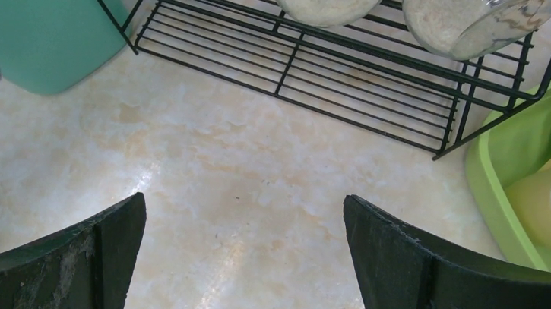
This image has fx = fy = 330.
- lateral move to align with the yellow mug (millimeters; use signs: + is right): 260
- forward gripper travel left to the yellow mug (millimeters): 79
